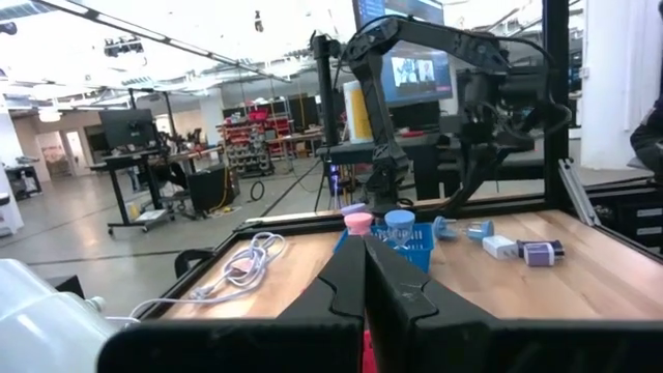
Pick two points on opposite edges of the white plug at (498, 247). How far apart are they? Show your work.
Physical span ≈ 5.2 cm
Endpoints: (483, 247), (517, 247)
Apparent span = 517 - 483 = 34 px
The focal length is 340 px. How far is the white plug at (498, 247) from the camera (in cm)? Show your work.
Distance = focal length * physical span / apparent span = 340 * 5.2 / 34 = 52.0 cm
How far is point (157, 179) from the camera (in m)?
4.417
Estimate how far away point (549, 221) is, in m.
0.655
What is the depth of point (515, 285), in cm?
45.6
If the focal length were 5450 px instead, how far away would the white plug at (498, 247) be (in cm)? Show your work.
Distance = focal length * physical span / apparent span = 5450 * 5.2 / 34 = 833.5 cm
